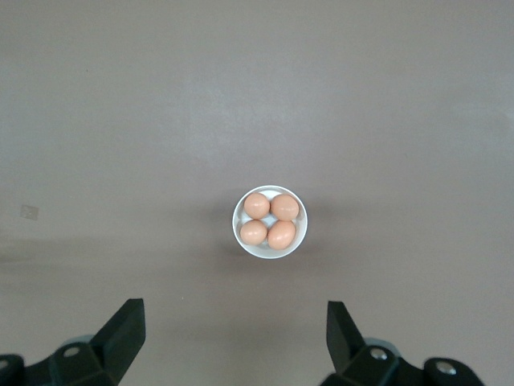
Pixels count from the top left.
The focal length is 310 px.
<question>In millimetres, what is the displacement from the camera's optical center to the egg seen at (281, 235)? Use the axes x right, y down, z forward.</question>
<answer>(36, 66, 501)</answer>
